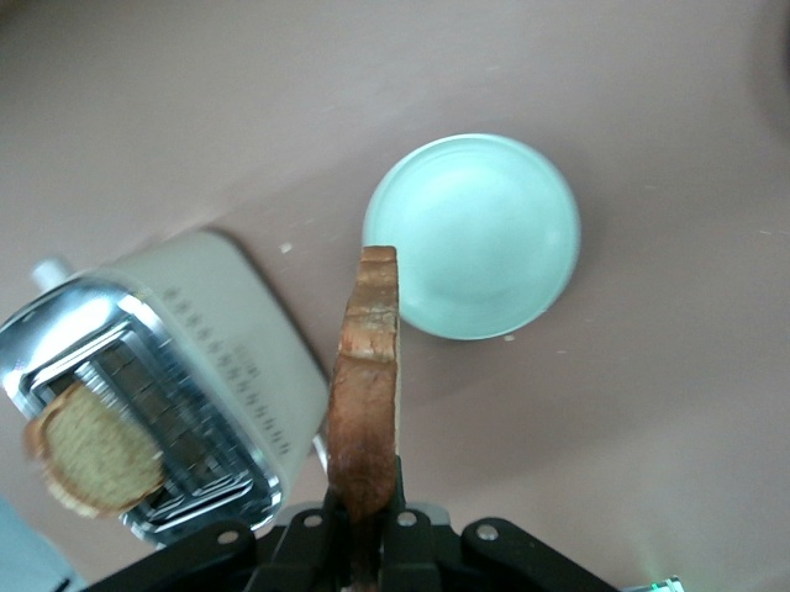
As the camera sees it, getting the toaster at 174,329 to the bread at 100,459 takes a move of 6.6cm to the left, 10.0cm down and 1.7cm forward.
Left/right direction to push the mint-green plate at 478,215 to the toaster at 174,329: left.
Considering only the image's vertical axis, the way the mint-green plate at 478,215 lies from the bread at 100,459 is up.
